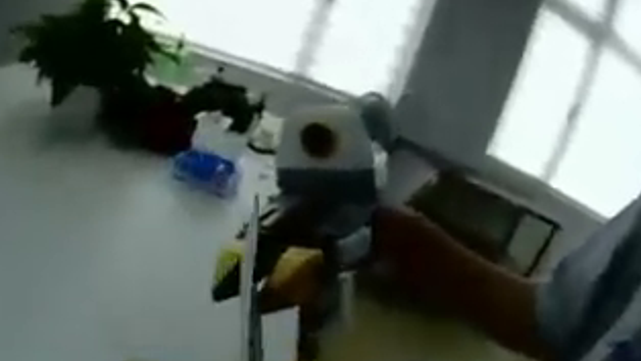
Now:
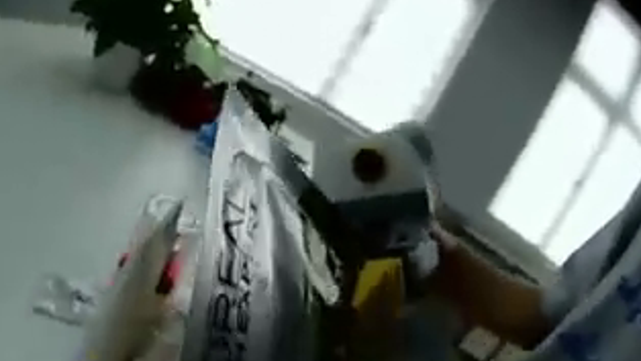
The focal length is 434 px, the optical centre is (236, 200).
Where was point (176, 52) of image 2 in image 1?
[136, 78]
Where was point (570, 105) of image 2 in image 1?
[551, 36]
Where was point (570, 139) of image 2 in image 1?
[557, 71]
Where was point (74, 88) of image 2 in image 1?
[41, 142]
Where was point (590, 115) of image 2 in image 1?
[573, 42]
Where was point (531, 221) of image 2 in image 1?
[531, 157]
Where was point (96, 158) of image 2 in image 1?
[75, 229]
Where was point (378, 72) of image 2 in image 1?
[351, 38]
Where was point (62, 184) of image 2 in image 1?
[45, 277]
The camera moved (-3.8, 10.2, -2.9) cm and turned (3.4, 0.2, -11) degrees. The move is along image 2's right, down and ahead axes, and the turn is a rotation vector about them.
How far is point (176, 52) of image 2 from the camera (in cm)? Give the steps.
In image 1: (136, 78)
Lens distortion: too large to triangulate
Estimated depth ≈ 108.8 cm
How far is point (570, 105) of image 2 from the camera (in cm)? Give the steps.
In image 1: (551, 36)
Lens distortion: too large to triangulate
Estimated depth ≈ 204.9 cm
